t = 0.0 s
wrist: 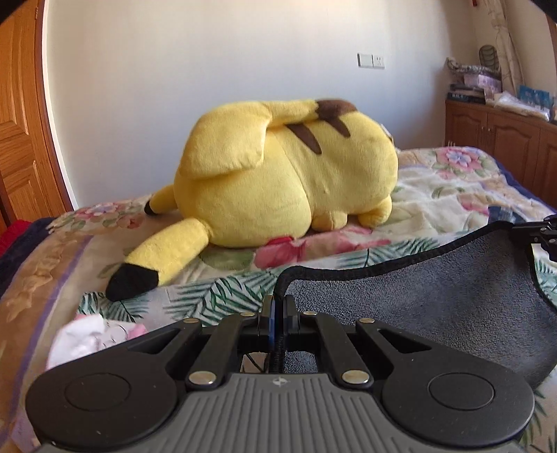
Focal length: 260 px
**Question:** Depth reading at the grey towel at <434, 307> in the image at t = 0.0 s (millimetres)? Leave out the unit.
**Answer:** 169

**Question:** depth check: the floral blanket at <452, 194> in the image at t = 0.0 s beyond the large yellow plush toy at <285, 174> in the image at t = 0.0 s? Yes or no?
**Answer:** Yes

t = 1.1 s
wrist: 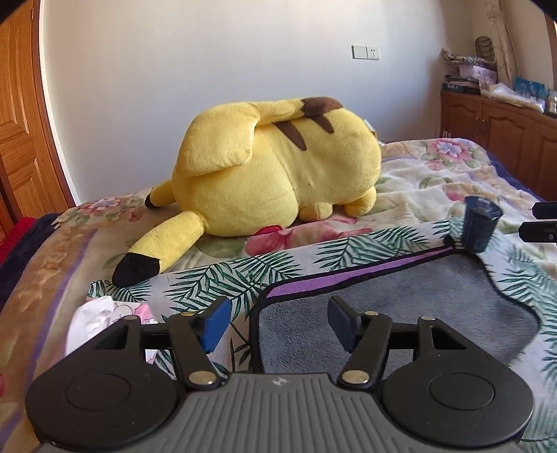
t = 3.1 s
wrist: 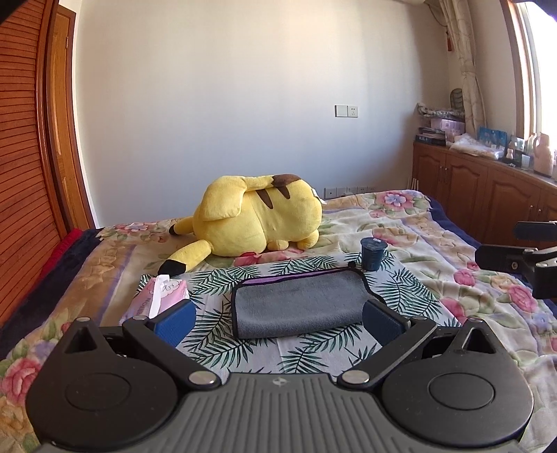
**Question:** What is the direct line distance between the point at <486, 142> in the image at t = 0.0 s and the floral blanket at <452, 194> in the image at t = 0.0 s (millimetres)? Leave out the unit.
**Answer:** 1076

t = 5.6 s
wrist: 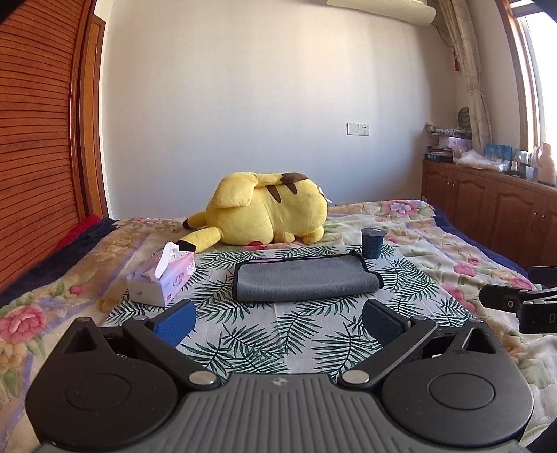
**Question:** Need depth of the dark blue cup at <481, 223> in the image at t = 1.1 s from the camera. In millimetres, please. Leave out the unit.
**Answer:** 281

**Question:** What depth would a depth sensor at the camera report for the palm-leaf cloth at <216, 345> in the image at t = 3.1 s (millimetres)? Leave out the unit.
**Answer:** 418

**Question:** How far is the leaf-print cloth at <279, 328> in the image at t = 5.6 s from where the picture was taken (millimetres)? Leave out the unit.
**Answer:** 397

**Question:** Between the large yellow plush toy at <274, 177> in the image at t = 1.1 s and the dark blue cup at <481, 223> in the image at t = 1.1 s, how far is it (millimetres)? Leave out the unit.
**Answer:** 323

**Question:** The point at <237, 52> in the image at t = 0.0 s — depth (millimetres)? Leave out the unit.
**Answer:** 1044

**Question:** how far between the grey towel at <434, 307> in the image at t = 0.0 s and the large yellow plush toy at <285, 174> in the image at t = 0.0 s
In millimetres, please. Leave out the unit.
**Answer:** 272

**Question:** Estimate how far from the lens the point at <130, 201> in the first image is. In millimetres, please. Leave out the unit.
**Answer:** 625

